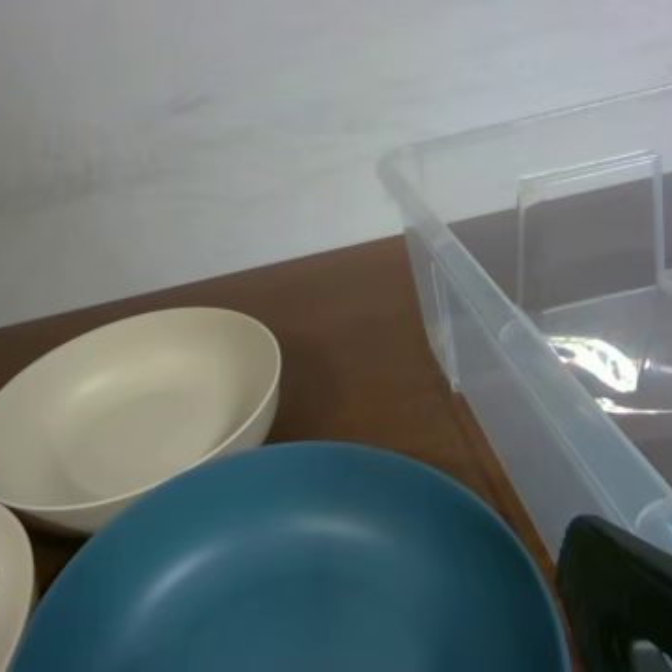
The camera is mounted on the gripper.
For the white bowl at pixel x=148, y=398 to get to the container at pixel x=637, y=224, it must be dragged across the image to the right.
In image terms, the vertical direction the container at pixel x=637, y=224 must move to reach the white bowl at pixel x=148, y=398 is down.
